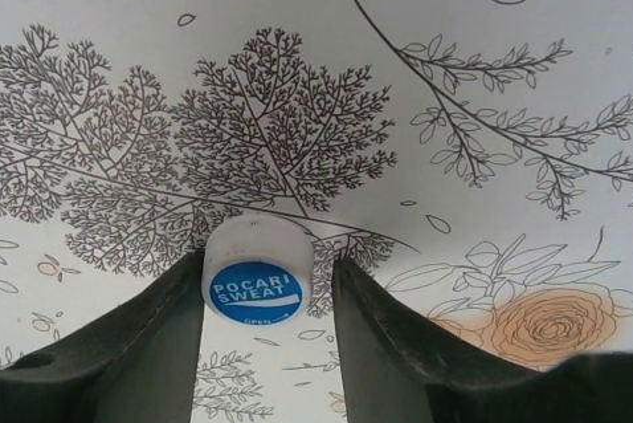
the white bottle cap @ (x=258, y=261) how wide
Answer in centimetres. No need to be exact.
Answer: 3 cm
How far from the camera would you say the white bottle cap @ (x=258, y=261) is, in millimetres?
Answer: 128 mm
